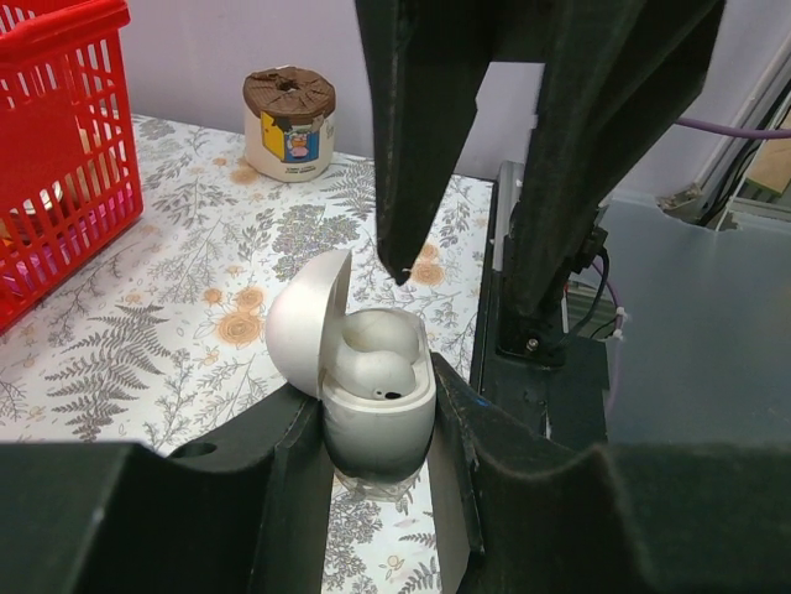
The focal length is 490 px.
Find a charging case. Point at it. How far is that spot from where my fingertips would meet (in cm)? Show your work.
Where the fingertips would meet: at (381, 360), depth ≈ 14.9 cm
Charging case: at (363, 361), depth ≈ 9.9 cm
Ahead = object depth - fingertip depth = 9.9 - 14.9 = -5.0 cm
Right of the fingertips ≈ -0.3 cm
Down from the fingertips ≈ -0.6 cm
Straight-line distance = √(ahead² + right² + down²) = √((-5.0)² + (-0.3)² + (-0.6)²) = 5.0 cm
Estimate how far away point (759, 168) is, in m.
0.779
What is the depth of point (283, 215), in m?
0.625
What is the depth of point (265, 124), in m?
0.608
